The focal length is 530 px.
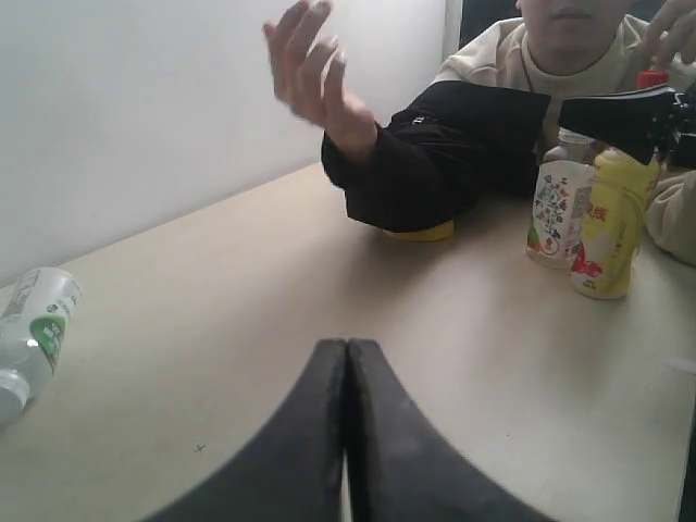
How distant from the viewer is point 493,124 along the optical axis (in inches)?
32.46

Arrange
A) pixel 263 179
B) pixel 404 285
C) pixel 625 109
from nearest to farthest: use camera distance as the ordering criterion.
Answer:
1. pixel 625 109
2. pixel 404 285
3. pixel 263 179

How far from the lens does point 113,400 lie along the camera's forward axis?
1.570ft

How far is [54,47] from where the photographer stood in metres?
0.624

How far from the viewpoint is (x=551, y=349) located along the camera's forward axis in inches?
20.88

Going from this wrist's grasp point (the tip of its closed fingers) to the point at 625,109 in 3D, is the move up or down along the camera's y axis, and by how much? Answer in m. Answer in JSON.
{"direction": "up", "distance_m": 0.125}

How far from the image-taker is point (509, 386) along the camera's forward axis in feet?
1.587

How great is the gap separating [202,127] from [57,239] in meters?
0.264

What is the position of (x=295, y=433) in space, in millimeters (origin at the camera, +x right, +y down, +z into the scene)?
(-7, 29, 79)

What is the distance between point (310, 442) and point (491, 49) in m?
0.962

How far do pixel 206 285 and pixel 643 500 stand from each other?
1.588 ft

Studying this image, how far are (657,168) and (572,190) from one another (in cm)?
10.2

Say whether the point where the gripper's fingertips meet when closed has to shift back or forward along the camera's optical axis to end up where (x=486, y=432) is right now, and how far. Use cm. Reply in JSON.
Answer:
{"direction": "forward", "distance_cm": 31.6}

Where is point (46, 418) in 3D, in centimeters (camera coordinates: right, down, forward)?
(-25.5, 15.5, 46.1)

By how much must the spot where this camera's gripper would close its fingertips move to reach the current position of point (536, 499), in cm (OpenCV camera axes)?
(13.3, 15.3, 26.1)

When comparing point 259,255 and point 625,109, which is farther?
point 259,255

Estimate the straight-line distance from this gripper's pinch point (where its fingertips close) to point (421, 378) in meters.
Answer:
0.394

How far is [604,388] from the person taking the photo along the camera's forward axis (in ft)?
1.575

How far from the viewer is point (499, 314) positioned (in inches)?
23.05

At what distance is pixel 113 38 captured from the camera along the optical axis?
676mm

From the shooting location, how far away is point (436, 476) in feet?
0.223

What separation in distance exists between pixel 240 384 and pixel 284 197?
1.527 feet

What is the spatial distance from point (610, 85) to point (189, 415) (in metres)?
0.721

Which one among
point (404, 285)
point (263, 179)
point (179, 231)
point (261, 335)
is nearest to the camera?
point (261, 335)

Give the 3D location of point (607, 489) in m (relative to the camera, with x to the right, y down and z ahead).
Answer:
(0.187, 0.181, 0.386)

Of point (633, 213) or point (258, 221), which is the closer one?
point (633, 213)

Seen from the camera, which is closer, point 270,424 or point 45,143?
point 270,424
